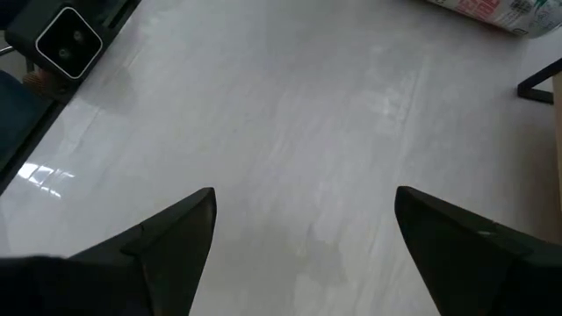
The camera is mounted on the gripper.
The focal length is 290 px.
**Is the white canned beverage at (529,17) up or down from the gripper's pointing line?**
up

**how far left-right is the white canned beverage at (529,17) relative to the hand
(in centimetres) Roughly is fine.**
right by 20

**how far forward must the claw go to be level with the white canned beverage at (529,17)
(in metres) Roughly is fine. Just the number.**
0.17

